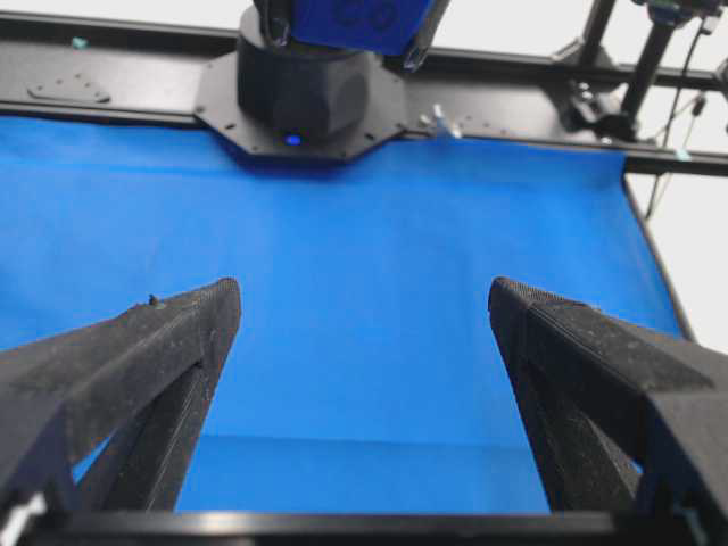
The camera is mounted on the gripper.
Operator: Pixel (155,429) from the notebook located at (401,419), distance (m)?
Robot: Notebook not found
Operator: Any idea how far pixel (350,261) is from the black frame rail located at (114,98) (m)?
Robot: 0.310
